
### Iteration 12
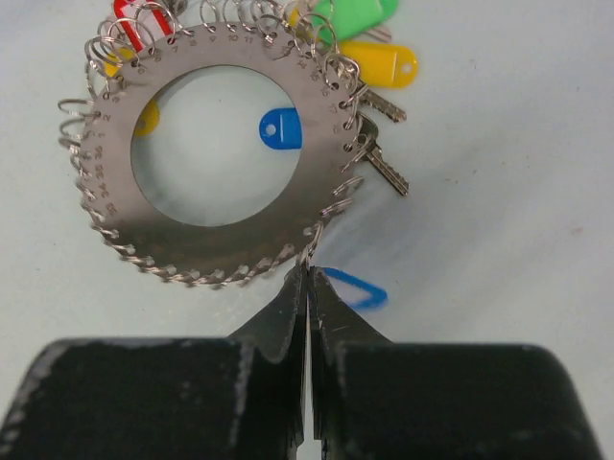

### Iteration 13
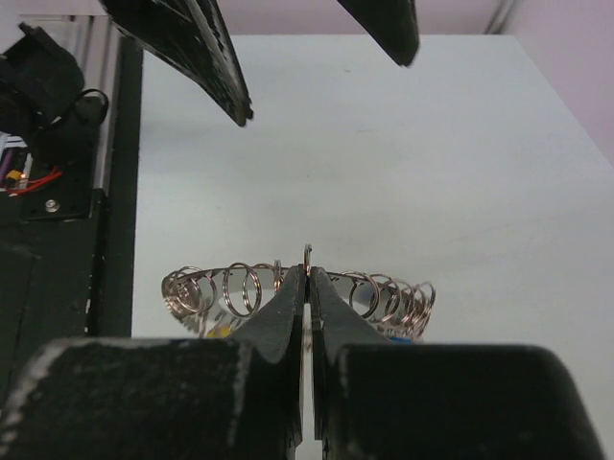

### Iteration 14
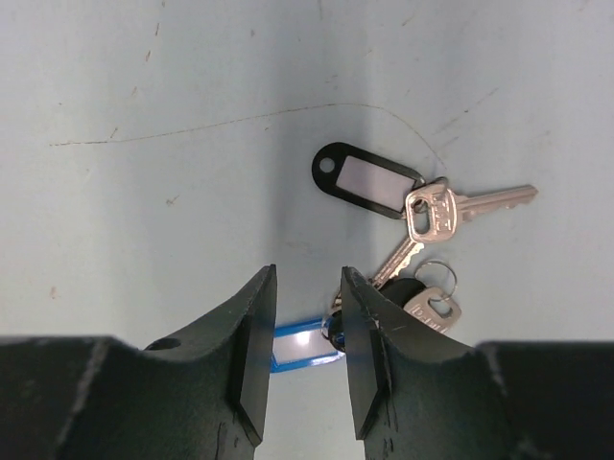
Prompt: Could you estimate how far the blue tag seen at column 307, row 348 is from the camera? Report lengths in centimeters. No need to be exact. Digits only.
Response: 18

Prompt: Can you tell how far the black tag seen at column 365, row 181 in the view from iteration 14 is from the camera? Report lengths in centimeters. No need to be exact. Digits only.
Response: 16

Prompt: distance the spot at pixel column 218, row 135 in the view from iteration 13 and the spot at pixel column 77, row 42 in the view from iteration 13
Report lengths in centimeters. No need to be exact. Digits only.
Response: 30

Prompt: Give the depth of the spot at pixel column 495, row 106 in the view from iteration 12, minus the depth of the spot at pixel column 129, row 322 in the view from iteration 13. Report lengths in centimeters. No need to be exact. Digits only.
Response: -17

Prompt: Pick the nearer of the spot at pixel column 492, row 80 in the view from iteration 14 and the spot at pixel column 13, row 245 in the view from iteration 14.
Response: spot at pixel column 492, row 80 in the view from iteration 14

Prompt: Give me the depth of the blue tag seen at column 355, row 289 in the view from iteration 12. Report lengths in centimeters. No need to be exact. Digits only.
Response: 21

